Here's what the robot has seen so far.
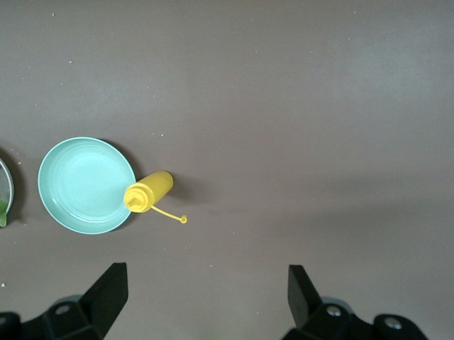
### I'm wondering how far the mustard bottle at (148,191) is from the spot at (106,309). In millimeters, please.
A string stretched from the spot at (106,309) to the mustard bottle at (148,191) would measure 303 mm.

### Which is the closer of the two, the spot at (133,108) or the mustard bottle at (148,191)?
In the depth comparison of the spot at (133,108) and the mustard bottle at (148,191), the closer one is the mustard bottle at (148,191).

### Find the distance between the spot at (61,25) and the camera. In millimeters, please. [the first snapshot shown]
The range from the camera to the spot at (61,25) is 515 mm.

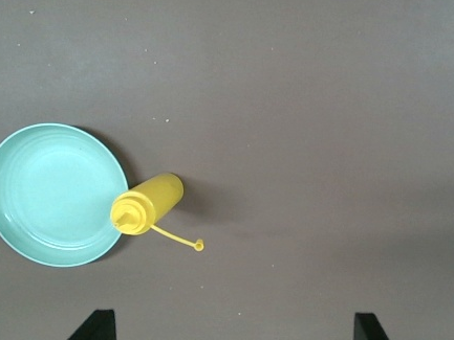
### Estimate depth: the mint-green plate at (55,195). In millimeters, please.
From the viewpoint of this photo, the mint-green plate at (55,195) is 587 mm away.

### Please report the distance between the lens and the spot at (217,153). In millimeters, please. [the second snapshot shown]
Looking through the camera, the spot at (217,153) is about 554 mm away.

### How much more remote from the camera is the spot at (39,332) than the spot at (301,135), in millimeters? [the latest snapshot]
The additional distance from the camera to the spot at (39,332), beyond the spot at (301,135), is 94 mm.

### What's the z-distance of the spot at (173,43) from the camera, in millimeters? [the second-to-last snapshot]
The depth of the spot at (173,43) is 515 mm.

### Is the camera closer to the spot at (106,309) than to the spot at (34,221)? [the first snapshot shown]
Yes.

